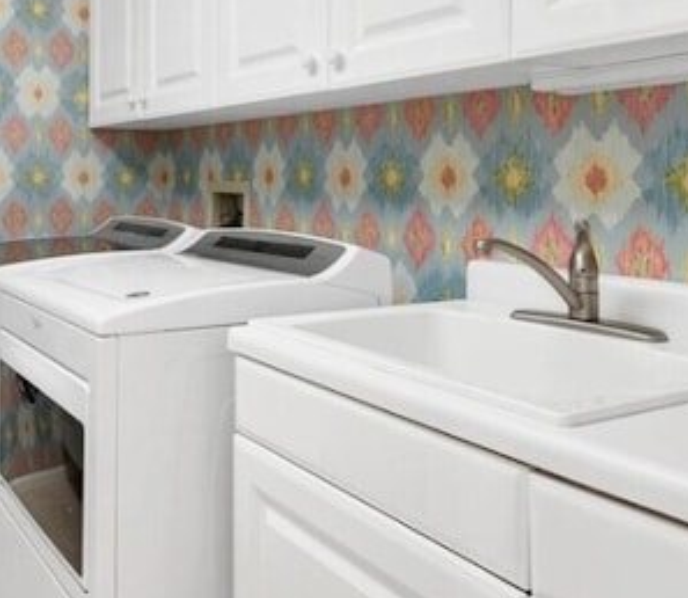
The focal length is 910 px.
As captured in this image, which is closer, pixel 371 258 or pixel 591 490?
pixel 591 490

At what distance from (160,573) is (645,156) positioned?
119 cm

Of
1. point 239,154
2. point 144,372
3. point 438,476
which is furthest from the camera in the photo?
point 239,154

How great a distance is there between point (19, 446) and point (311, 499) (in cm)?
108

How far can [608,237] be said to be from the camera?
67.7 inches

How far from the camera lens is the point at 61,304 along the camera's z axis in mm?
1886

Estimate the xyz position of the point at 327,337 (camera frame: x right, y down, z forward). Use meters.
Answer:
(-0.03, 0.06, 1.61)

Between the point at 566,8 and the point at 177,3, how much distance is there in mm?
1510

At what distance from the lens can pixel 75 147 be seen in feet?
10.9

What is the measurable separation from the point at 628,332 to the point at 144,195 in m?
2.39

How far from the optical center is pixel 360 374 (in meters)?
1.30

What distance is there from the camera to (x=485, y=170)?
200 centimetres

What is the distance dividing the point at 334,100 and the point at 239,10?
1.05 ft

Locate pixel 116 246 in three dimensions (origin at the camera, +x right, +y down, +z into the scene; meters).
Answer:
(-0.72, -0.17, 2.89)

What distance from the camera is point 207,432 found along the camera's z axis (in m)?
1.81

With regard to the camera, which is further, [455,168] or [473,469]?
[455,168]

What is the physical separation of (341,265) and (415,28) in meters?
0.59

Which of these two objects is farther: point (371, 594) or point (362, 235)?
point (362, 235)

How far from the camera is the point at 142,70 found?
9.08 ft

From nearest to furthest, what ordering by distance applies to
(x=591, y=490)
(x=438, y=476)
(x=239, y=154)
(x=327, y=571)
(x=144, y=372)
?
(x=591, y=490) < (x=438, y=476) < (x=327, y=571) < (x=144, y=372) < (x=239, y=154)

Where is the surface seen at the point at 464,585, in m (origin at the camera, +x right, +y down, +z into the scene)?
(0.15, 0.34, 1.13)

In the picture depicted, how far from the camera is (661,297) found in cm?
155

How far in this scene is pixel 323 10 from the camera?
183 centimetres
